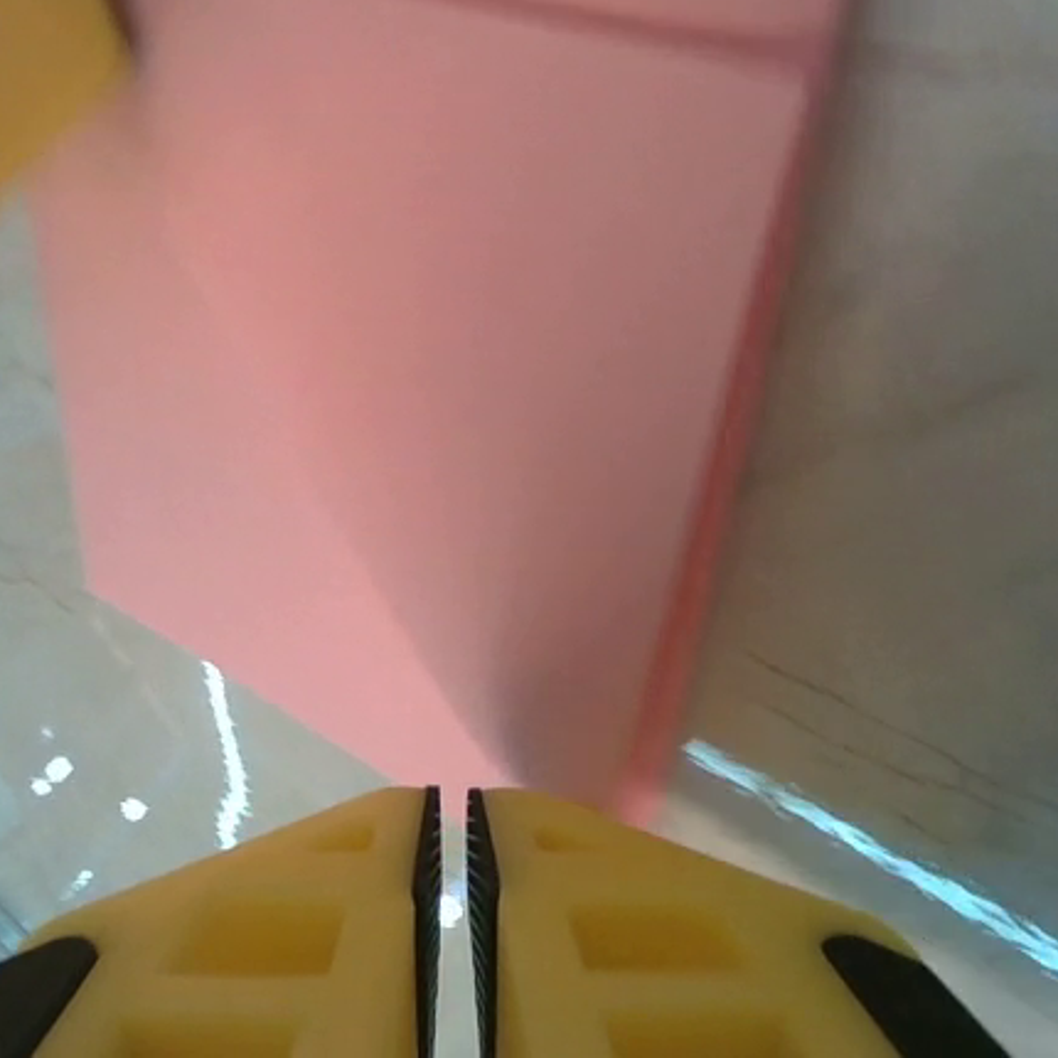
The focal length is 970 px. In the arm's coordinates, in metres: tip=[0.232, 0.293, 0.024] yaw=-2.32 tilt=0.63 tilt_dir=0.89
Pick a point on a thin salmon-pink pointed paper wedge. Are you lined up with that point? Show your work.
Thin salmon-pink pointed paper wedge: at (409, 252)
Going straight down, the gripper lands at: (544, 734)
Error right in the image ≈ -0.015 m
Error up in the image ≈ 0.050 m
Image right, in the arm's axes = (cos(yaw), sin(yaw)) = (cos(-2.32), sin(-2.32)) = (-0.681, -0.732)
Image up, in the arm's axes = (-sin(yaw), cos(yaw)) = (0.732, -0.681)
Move = error right × image right + error up × image up = -0.015 × (-0.681, -0.732) + 0.050 × (0.732, -0.681) = (0.047, -0.023) m
New position = tip + move = (0.232, 0.293) + (0.047, -0.023) = (0.279, 0.270) m
Length of the move = √(0.047² + (-0.023)²) = 0.052 m
Lined up (within 0.02 m)? 0.052 ≥ 0.02, so no
